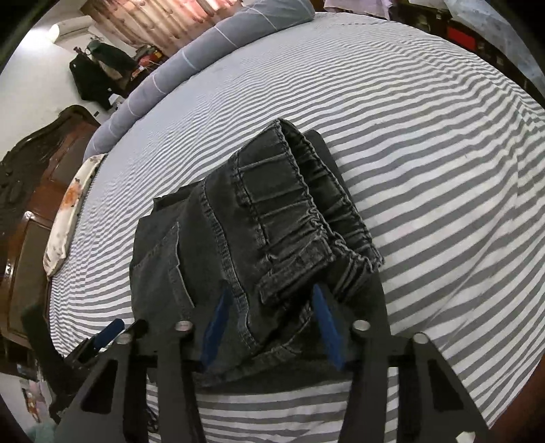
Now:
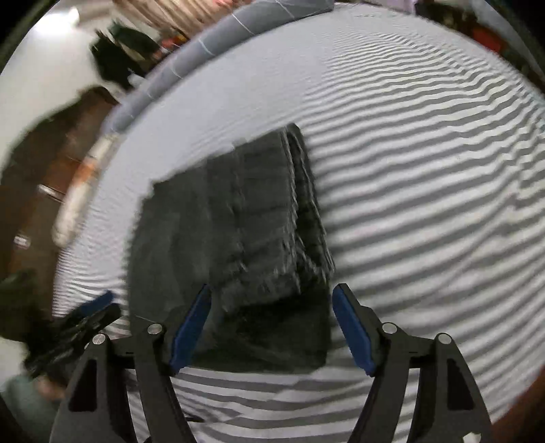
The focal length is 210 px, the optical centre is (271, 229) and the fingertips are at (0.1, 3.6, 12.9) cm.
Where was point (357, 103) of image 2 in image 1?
[368, 110]
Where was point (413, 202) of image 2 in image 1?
[439, 199]
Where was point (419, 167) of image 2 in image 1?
[437, 168]
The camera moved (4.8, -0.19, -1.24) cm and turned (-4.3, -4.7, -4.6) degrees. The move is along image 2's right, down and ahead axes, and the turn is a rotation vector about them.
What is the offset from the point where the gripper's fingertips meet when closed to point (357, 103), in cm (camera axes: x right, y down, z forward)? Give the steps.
In image 1: (368, 110)
Lens distortion: too large to triangulate
Depth ≈ 20.2 cm
Right of the camera ≈ 10.2 cm
Down from the camera ≈ -15.0 cm
Offset = (right, down, depth) - fingertips = (10.2, -15.0, 20.2) - (0.1, 3.6, 12.9) = (10.1, -18.6, 7.3) cm
Between the fingers? no
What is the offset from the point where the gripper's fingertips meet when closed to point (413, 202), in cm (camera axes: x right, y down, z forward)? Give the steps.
In image 1: (439, 199)
Lens distortion: too large to triangulate
Depth ≈ 13.5 cm
Right of the camera ≈ 11.0 cm
Down from the camera ≈ -2.0 cm
Offset = (right, down, depth) - fingertips = (11.0, -2.0, 13.5) - (0.1, 3.6, 12.9) = (10.9, -5.6, 0.6) cm
Between the fingers? no
